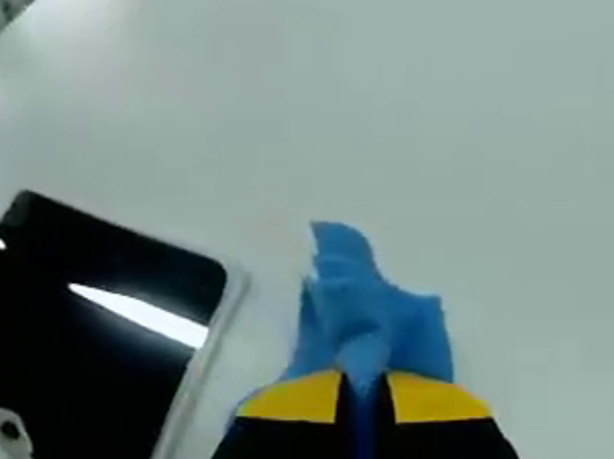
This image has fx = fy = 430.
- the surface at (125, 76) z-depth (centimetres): 35.9
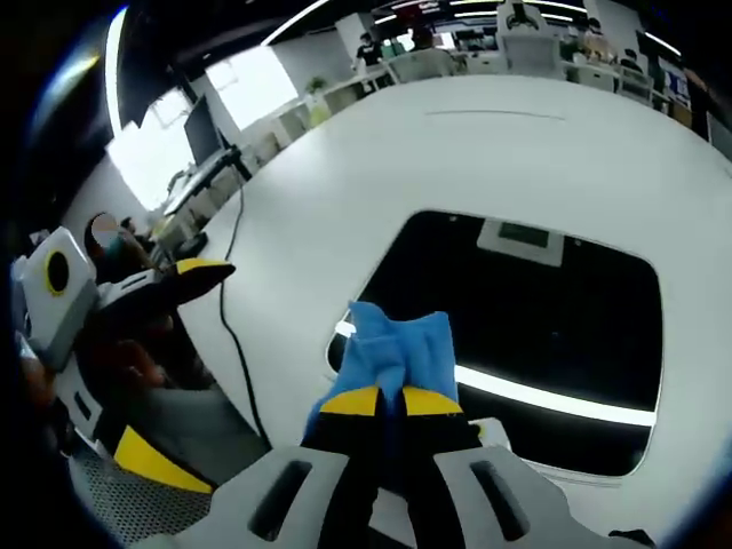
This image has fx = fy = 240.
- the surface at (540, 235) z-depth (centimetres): 15.4
